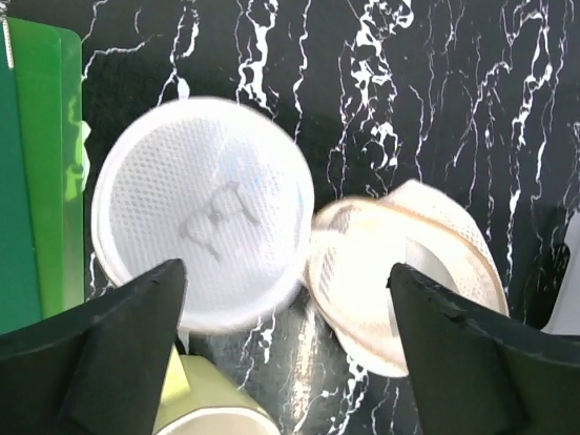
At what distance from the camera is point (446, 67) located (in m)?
0.401

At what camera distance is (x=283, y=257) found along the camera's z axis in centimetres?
31.7

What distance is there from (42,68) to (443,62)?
345 mm

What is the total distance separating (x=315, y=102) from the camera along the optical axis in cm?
33.9

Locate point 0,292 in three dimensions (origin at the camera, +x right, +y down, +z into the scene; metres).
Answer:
(-0.167, 0.043, 0.235)

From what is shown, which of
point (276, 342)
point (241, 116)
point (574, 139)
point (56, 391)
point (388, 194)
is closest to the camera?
point (56, 391)

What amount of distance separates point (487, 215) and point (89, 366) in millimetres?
432

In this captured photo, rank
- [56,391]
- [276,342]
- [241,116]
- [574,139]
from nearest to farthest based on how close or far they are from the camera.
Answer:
[56,391] → [241,116] → [276,342] → [574,139]

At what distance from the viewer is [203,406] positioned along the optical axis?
0.629 ft

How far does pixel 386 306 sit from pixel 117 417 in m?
0.283

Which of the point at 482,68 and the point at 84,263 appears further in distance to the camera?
the point at 482,68

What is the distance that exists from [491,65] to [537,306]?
279mm

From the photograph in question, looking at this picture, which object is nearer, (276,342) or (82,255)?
(82,255)

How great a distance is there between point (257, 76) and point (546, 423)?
0.299m

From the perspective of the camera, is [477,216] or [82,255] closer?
[82,255]

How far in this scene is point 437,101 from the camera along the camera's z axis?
0.398 m

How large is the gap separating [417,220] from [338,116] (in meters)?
0.110

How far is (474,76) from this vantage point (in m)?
0.419

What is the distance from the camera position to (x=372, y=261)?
333mm

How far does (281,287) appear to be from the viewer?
0.313 metres

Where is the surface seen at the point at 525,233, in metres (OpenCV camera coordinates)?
(0.269, 0.019, 0.461)

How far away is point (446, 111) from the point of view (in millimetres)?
403

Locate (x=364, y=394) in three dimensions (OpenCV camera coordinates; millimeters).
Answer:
(67, 160, 368)
